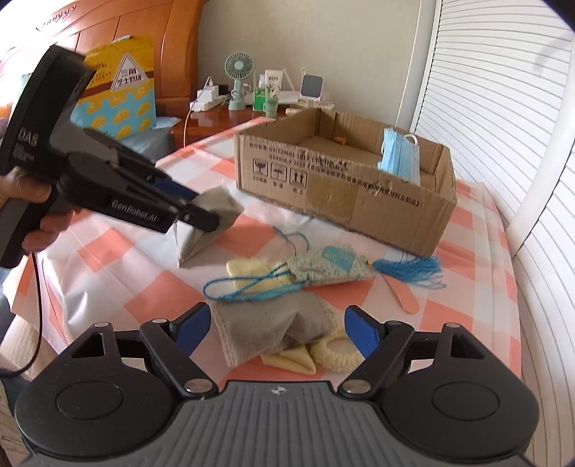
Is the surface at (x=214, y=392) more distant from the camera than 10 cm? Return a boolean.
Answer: false
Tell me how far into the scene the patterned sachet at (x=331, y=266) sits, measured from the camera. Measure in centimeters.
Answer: 22.3
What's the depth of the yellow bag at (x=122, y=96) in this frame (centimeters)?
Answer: 58.9
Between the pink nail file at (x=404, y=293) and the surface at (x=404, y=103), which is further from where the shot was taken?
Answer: surface at (x=404, y=103)
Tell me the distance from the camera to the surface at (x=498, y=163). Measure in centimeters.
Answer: 40.8
